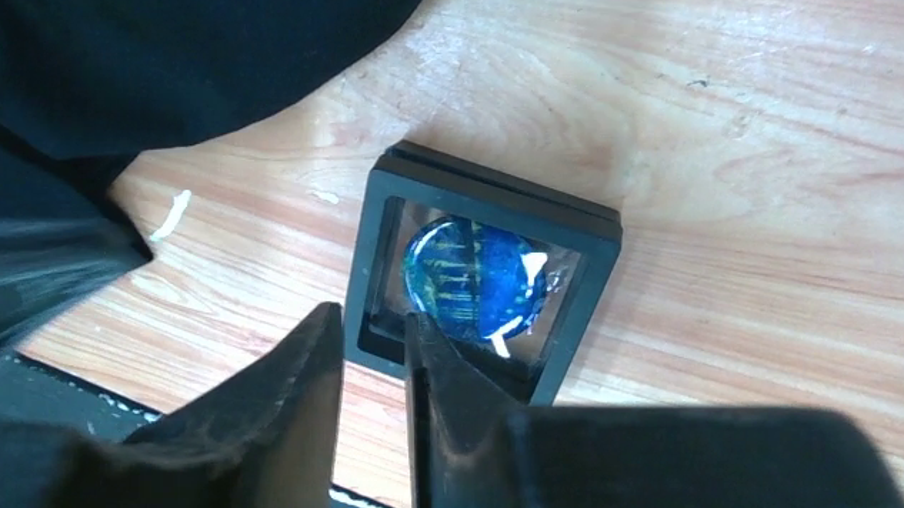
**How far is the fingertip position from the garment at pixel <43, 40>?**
13.4 centimeters.

